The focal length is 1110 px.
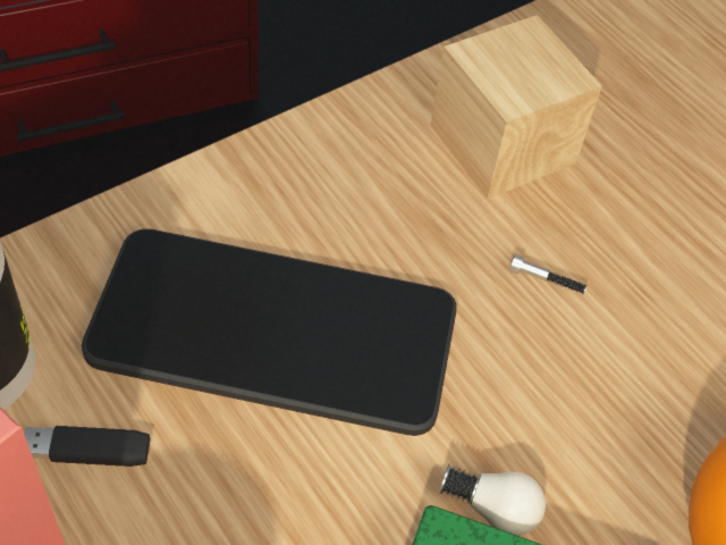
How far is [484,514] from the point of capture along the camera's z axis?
444 millimetres

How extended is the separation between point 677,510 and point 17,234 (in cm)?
32.5

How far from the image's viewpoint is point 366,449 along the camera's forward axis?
1.550 ft

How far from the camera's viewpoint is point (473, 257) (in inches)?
21.15

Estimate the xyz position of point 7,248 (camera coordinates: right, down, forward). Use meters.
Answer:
(-0.167, -0.011, 0.521)

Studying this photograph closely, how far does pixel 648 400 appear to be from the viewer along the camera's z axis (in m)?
0.50

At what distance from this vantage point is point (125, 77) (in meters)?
1.58

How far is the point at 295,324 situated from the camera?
19.58 inches

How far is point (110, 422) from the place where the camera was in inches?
18.55

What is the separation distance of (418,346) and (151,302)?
4.78 inches

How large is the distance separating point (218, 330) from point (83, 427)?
72mm

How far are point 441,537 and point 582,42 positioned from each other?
0.33m

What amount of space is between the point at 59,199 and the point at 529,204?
114.8cm

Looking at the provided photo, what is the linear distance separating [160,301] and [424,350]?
4.76 inches

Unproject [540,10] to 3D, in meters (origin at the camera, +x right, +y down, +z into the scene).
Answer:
(0.104, -0.154, 0.648)

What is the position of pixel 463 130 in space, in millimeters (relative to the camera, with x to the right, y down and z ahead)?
(51, -72, 555)

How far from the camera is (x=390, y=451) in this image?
1.550ft

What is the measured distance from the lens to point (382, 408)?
47.5cm
